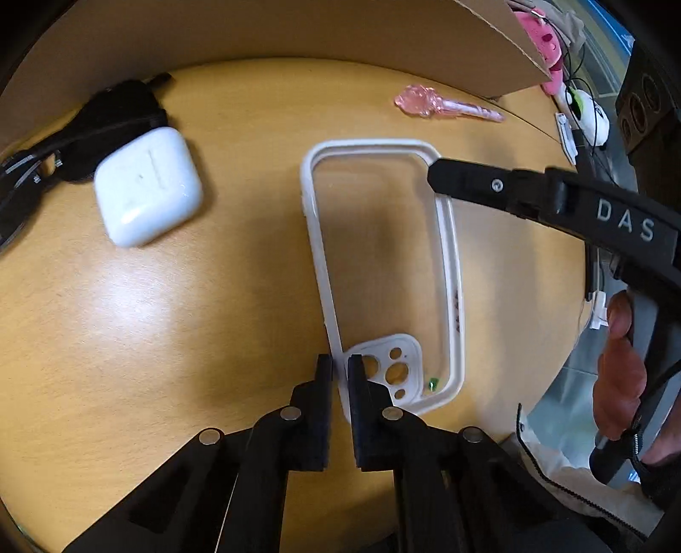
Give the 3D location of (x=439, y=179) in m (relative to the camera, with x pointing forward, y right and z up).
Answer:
(0.115, 0.051, 0.056)

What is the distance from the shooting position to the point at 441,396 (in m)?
0.155

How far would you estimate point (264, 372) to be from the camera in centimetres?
11.6

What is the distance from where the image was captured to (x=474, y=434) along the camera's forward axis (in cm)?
6.3

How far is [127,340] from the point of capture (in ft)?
0.293

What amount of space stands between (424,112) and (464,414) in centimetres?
22.9

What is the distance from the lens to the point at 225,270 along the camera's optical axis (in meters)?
0.105

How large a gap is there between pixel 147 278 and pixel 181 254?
0.019 metres

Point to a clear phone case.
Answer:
[383, 264]

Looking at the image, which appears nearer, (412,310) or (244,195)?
(244,195)

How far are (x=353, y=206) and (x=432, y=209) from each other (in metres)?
0.054

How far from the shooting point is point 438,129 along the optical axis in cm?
14.1

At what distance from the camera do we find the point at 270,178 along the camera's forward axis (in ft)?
0.356

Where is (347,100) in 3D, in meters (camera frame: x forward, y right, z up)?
(0.117, 0.006, 0.106)

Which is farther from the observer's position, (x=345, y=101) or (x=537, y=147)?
(x=537, y=147)

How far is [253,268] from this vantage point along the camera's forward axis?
11.0cm

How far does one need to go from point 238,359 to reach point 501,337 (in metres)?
0.200

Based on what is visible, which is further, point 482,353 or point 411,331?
point 482,353
